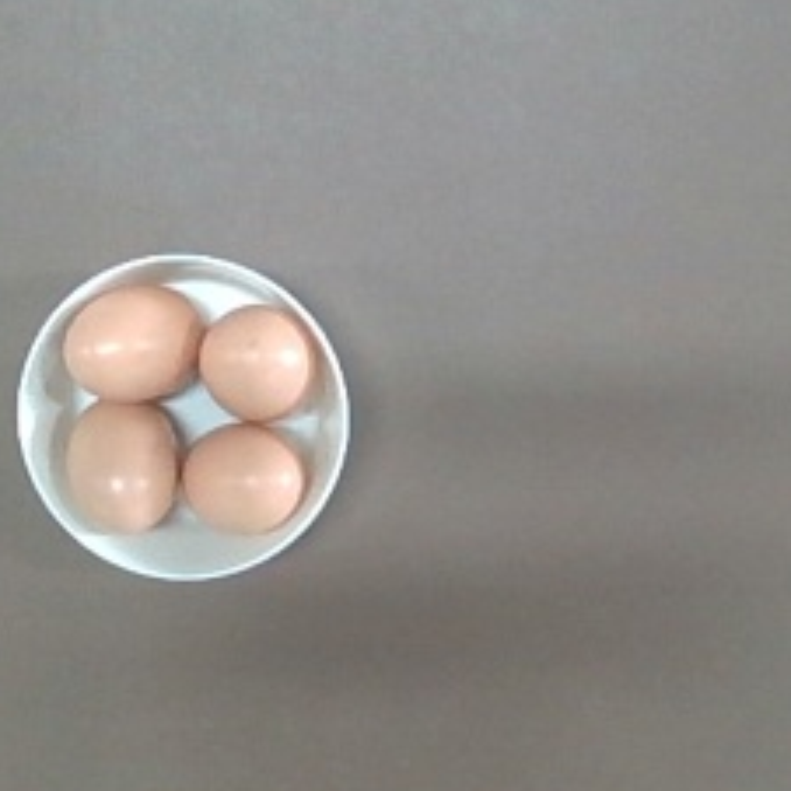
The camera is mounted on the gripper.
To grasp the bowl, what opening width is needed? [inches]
4.7 inches
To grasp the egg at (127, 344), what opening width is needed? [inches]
1.8 inches
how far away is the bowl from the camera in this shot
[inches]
19.8 inches
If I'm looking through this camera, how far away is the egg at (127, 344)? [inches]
18.8 inches
